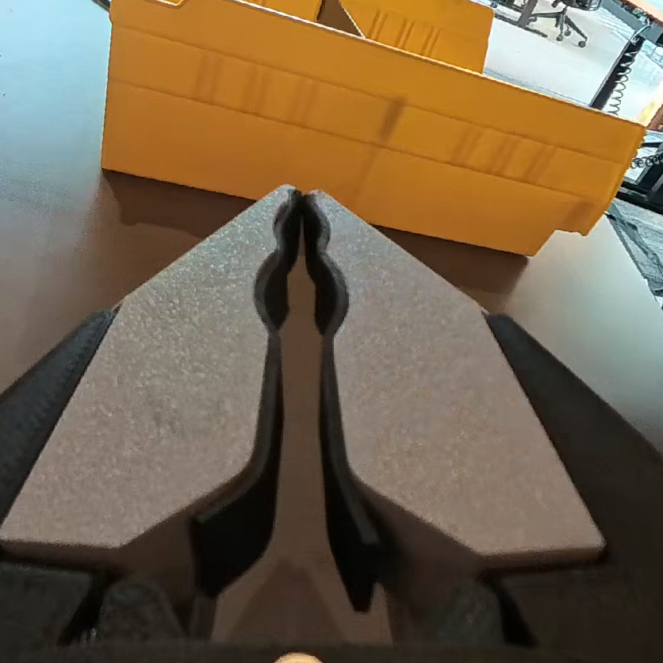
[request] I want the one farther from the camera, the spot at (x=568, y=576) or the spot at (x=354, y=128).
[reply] The spot at (x=354, y=128).
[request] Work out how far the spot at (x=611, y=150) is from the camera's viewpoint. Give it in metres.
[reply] ~0.344 m.
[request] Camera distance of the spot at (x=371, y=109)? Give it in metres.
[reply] ~0.304 m.
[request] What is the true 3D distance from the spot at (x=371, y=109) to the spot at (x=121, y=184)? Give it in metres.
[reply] ~0.130 m.
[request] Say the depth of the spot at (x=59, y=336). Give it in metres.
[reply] ~0.225 m.
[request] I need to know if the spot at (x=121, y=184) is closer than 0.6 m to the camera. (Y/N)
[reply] Y.
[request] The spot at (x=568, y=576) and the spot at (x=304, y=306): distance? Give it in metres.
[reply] ~0.228 m.
